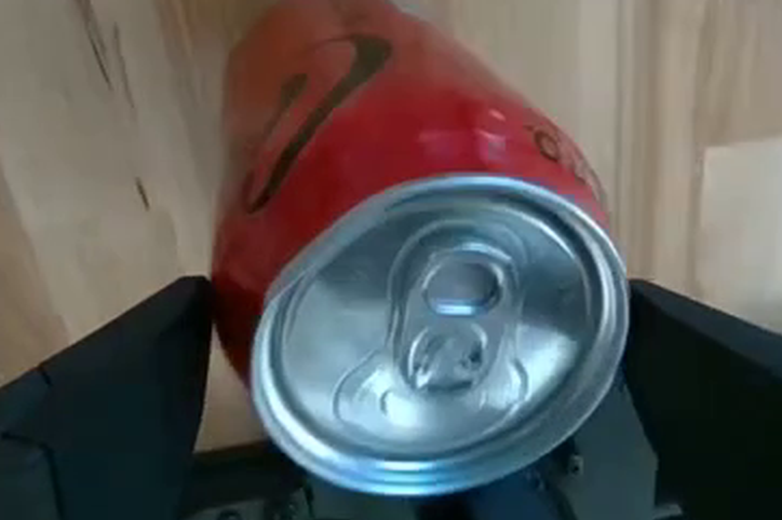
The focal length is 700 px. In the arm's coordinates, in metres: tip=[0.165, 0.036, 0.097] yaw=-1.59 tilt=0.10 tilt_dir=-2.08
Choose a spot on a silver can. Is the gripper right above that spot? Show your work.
Silver can: pixel (443, 324)
Spot straight below the gripper: (431, 306)
Gap right in the picture ≈ -0.001 m
Gap up in the picture ≈ 0.006 m, after correcting for the viewing angle (in raw pixels, the point is below the landing spot)
Picture right, in the arm's axes = (cos(yaw), sin(yaw)) = (cos(-1.59), sin(-1.59)) = (-0.019, -1.000)
Picture up, in the arm's axes = (-sin(yaw), cos(yaw)) = (1.000, -0.019)
Move = gap right * picture right + gap up * picture up = -0.001 * (-0.019, -1.000) + 0.006 * (1.000, -0.019) = (0.006, 0.001) m
Goal = tip + move = (0.165, 0.036) + (0.006, 0.001) = (0.171, 0.037) m
Distance to move = sqrt(0.006^2 + 0.001^2) = 0.006 m
Lined up (within 0.02 m)? 0.006 < 0.02, so yes
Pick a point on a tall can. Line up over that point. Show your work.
Tall can: pixel (420, 268)
Spot straight below the gripper: (431, 306)
Gap right in the picture ≈ -0.005 m
Gap up in the picture ≈ 0.015 m
Picture right, in the arm's axes = (cos(yaw), sin(yaw)) = (cos(-1.59), sin(-1.59)) = (-0.019, -1.000)
Picture up, in the arm's axes = (-sin(yaw), cos(yaw)) = (1.000, -0.019)
Move = gap right * picture right + gap up * picture up = -0.005 * (-0.019, -1.000) + 0.015 * (1.000, -0.019) = (0.015, 0.005) m
Goal = tip + move = (0.165, 0.036) + (0.015, 0.005) = (0.180, 0.041) m
Distance to move = sqrt(0.015^2 + 0.005^2) = 0.016 m
Lined up to begin with (within 0.02 m)? 0.016 < 0.02, so yes
